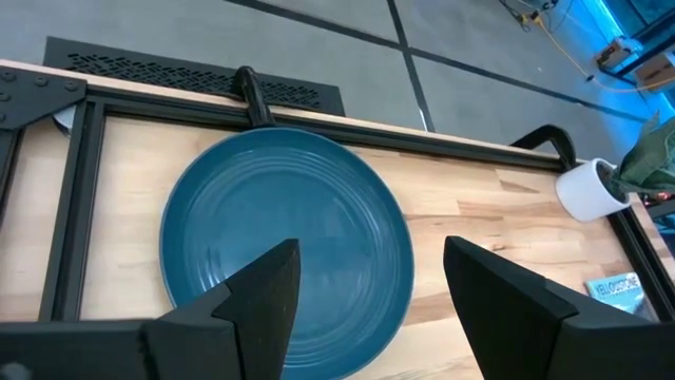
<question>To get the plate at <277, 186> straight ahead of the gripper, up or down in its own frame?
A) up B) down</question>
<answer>B) down</answer>
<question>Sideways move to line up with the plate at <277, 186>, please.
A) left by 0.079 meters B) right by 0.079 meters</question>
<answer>A) left by 0.079 meters</answer>
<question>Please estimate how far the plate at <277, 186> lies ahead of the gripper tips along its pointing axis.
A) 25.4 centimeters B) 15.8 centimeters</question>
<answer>A) 25.4 centimeters</answer>
